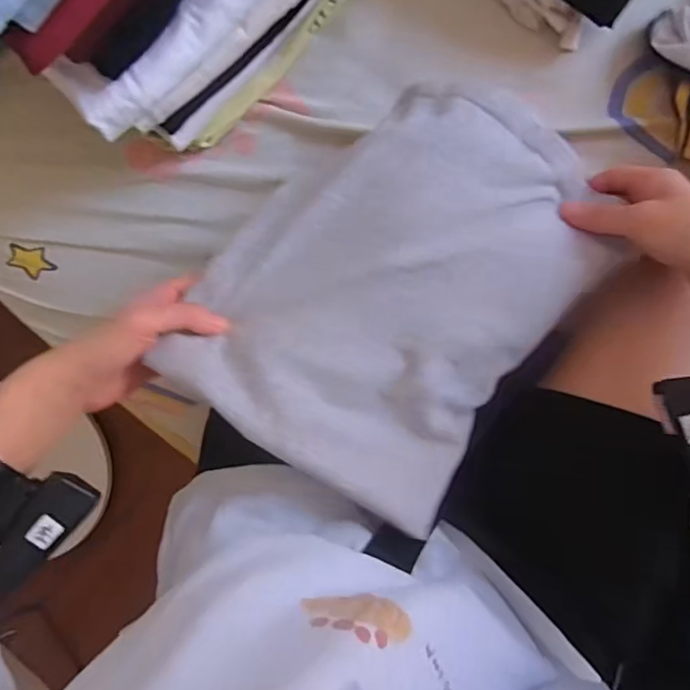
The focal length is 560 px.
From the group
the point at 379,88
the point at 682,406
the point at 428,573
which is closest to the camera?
the point at 682,406

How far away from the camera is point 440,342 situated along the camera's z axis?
0.379 meters

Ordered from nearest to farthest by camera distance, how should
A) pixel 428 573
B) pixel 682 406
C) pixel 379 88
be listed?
pixel 682 406
pixel 428 573
pixel 379 88

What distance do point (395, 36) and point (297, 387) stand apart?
0.344m

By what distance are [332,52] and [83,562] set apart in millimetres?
897

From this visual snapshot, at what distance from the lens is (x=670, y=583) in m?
0.396

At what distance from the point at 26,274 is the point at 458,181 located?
39.8 centimetres

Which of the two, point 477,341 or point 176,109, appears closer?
point 477,341

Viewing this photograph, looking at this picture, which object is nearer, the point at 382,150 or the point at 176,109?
the point at 382,150

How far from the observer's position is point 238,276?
38.3 cm

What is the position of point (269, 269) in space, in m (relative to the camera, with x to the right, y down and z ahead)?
(-0.051, -0.051, 0.380)

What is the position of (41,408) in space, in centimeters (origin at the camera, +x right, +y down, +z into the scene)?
(-18.3, 3.8, 33.8)

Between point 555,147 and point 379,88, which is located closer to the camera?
point 555,147

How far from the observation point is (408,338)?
0.376 m

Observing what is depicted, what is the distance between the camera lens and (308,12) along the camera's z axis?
47.4 cm

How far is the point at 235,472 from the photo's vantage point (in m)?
0.425

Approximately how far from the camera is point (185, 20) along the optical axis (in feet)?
1.306

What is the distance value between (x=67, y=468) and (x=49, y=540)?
2.173ft

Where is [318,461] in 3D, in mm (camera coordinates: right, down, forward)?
(-17, 75, 364)

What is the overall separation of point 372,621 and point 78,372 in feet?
0.738

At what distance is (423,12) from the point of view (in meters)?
0.507

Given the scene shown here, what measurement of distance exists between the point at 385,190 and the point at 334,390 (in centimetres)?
13.7

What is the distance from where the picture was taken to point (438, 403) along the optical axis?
388 mm
